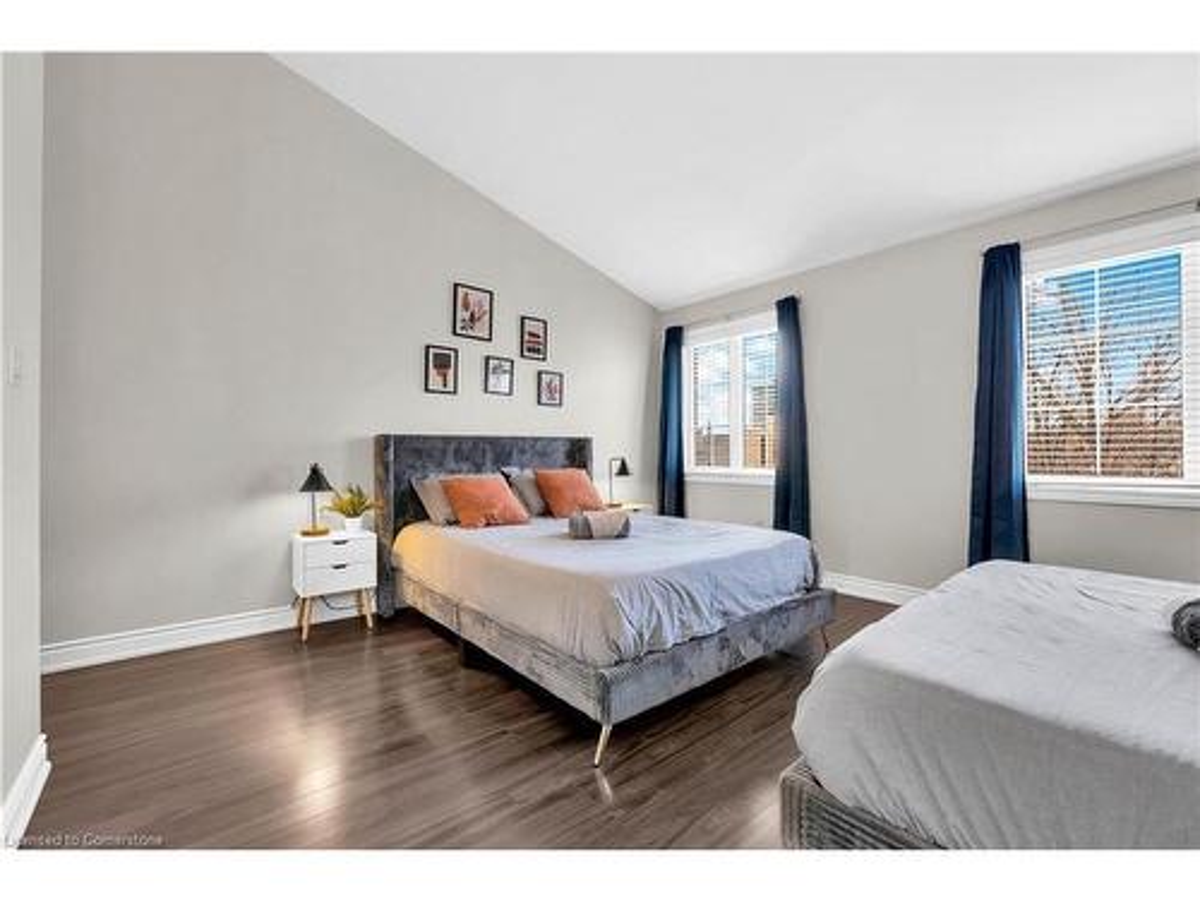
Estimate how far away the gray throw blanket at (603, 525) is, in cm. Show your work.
Opposite edges: (567, 525), (630, 522)
Actual size ≈ 33.2 cm
Size in the image = √((630 − 567)² + (525 − 522)²) = 63 px
Focal length ≈ 550 px
Depth = focal length × actual size ÷ size in the image = 550 × 33.2 ÷ 63 = 289.8 cm
